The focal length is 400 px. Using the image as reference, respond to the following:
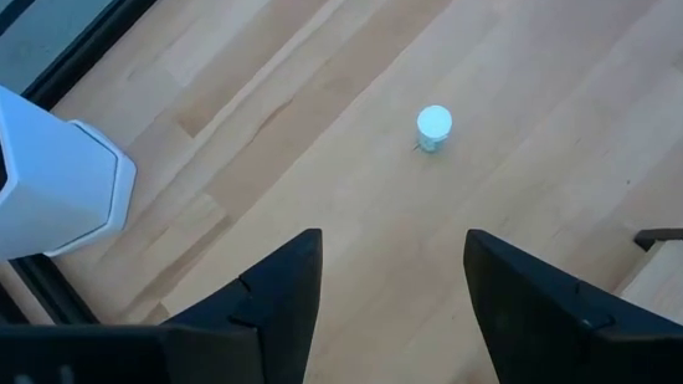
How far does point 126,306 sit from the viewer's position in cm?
40.1

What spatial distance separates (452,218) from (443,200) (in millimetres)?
17

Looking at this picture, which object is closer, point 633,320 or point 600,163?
point 633,320

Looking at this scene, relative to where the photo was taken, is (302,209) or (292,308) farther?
(302,209)

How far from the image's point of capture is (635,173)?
0.34 m

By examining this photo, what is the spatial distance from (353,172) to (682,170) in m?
0.28

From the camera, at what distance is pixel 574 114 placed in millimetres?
351

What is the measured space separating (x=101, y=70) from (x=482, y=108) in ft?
1.32

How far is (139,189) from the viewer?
1.360 feet

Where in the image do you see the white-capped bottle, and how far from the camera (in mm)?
(434, 127), 310 mm

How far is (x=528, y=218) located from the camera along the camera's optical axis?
34.7cm

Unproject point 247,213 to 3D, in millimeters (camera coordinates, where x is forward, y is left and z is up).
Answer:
(392, 90, -20)

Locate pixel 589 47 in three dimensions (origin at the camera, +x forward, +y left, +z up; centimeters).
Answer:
(35.6, -22.8, 13.2)

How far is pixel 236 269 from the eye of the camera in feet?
1.27

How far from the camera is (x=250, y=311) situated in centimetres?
6.4

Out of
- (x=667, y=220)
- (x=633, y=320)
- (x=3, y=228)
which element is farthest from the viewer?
(x=667, y=220)

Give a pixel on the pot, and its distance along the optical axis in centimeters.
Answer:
(41, 187), 30.1 centimeters

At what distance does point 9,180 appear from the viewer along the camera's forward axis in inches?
10.92

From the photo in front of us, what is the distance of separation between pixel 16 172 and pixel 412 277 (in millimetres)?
309
